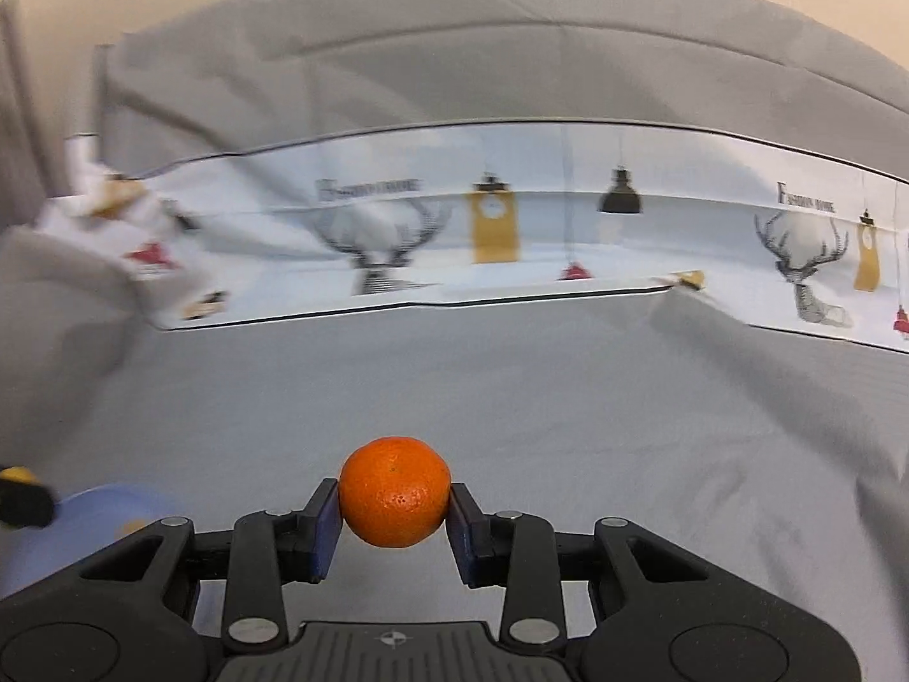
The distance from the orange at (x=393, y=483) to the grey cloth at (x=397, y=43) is 56.8 cm.
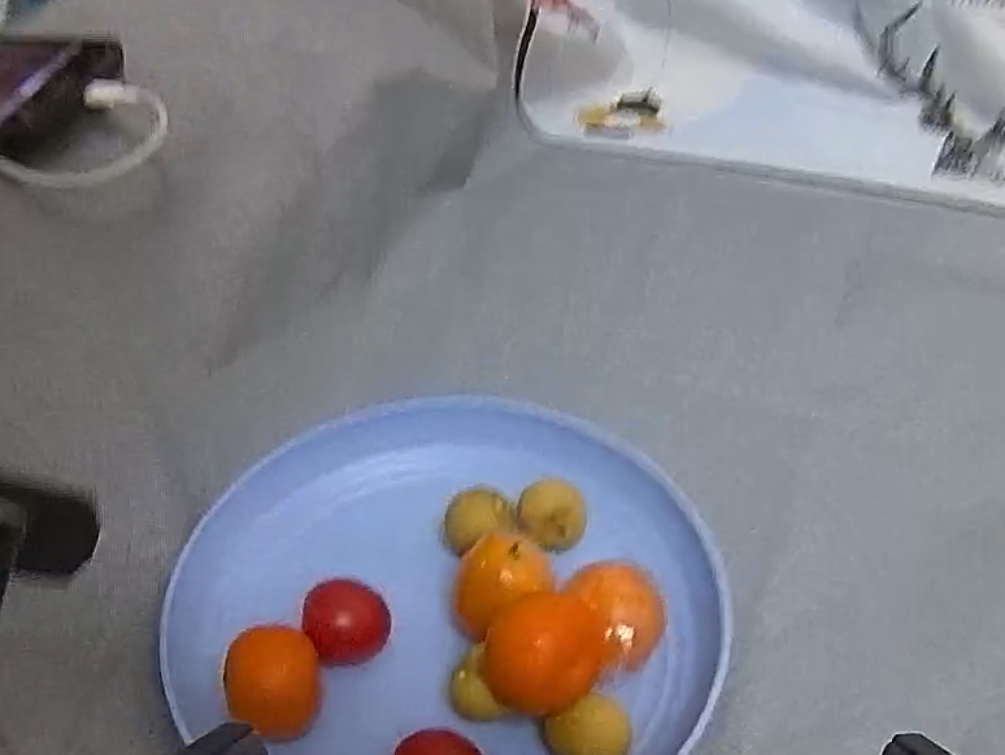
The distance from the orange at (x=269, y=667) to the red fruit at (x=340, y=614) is 3.5 cm.
